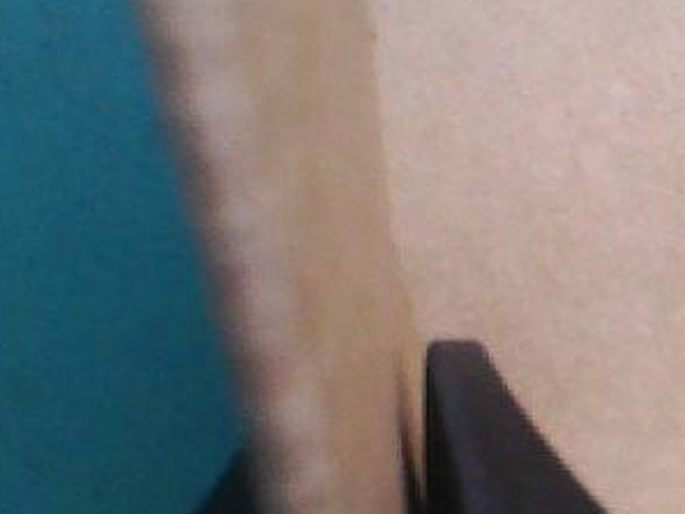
- I want the depth gap: how far behind the point at (446, 492) is the point at (5, 33)? Use inches. Roughly is fine. Answer in a sentence.
- With the point at (446, 492) set to zero depth, the point at (5, 33) sits at 7 inches.
